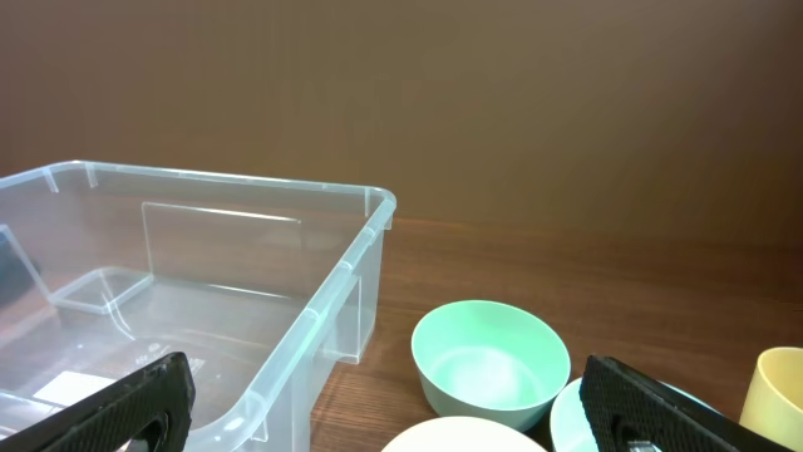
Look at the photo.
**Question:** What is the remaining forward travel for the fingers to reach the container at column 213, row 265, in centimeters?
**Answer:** 31.6cm

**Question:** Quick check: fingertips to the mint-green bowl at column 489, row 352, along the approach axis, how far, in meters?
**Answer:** 0.212m

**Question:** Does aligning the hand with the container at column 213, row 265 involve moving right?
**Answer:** no

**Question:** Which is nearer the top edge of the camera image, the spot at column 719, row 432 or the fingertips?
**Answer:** the fingertips

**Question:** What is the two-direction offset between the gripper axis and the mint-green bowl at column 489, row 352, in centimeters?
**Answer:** right 8.1cm, then down 18.3cm

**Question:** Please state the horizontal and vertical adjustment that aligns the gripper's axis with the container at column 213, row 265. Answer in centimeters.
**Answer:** left 20.5cm, then down 15.6cm

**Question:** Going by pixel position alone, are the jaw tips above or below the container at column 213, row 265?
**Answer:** below

